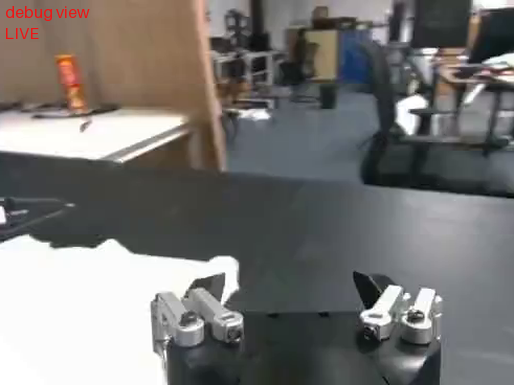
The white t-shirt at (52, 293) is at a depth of 0.36 metres.
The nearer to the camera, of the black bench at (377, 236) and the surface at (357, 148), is the black bench at (377, 236).
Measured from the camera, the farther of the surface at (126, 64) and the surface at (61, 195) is the surface at (126, 64).
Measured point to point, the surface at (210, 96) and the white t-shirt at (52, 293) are 0.87 metres apart.
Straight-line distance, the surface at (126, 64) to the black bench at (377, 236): 1.50 metres.
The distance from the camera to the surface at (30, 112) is 1.53 metres.
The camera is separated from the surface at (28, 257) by 0.43 metres.
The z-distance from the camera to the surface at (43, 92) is 1.99 metres.
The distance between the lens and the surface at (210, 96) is 1.13 metres.
